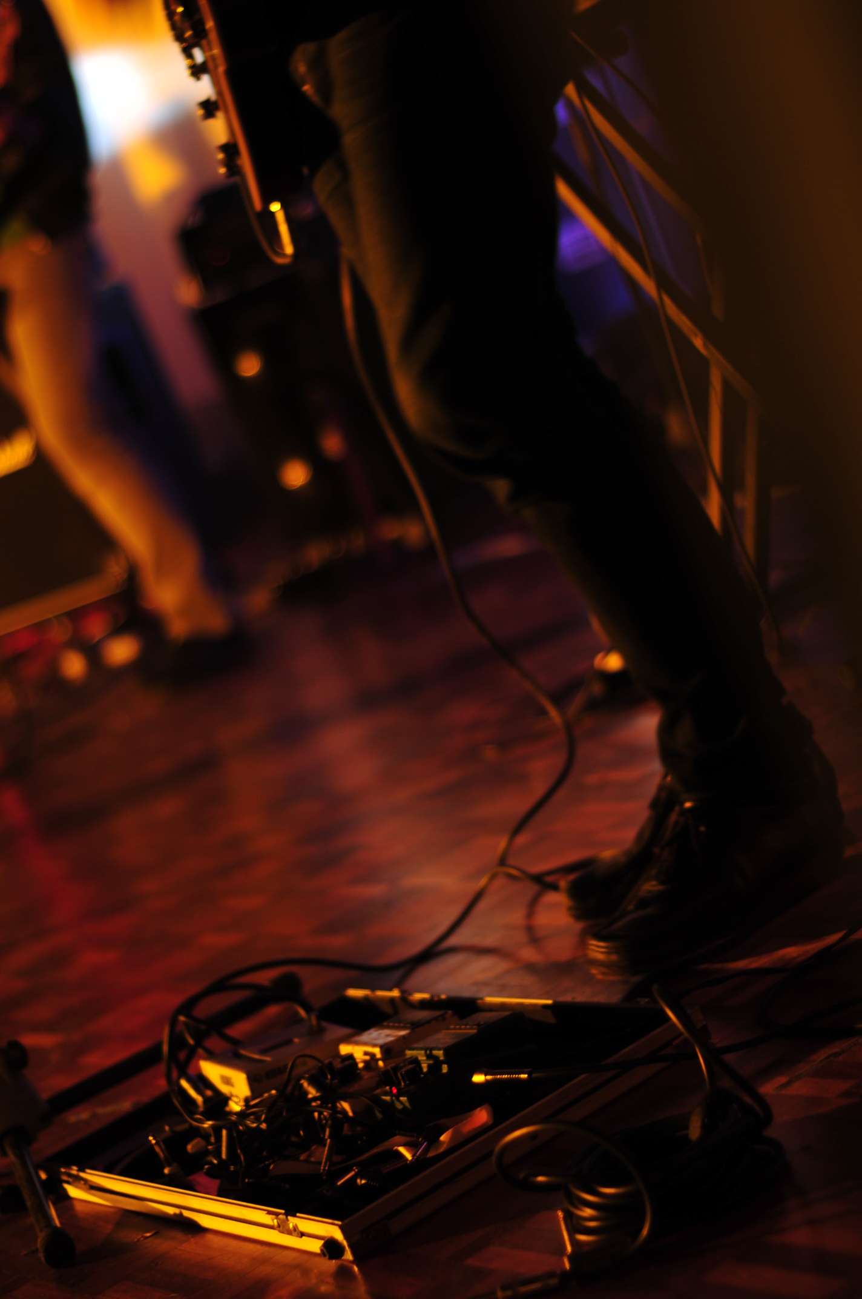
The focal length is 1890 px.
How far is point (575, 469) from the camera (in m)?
2.164
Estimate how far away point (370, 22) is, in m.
2.093
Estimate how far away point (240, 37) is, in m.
2.142
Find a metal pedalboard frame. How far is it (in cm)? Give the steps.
Position in the image: (409, 1192)
Endpoints: (72, 1196), (674, 1035)
Size in pixels = sqrt((674 - 72)**2 + (1196 - 1035)**2) = 623 px
True size ~ 61.4 cm
Depth = focal length * true size / size in pixels = 1890 * 61.4 / 623 = 186.3 cm
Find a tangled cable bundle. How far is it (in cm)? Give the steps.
Position in the image: (657, 1164)
Endpoints: (563, 1211), (769, 1107)
Size in pixels = sqrt((769 - 563)**2 + (1211 - 1107)**2) = 231 px
True size ~ 20.5 cm
Depth = focal length * true size / size in pixels = 1890 * 20.5 / 231 = 167.7 cm
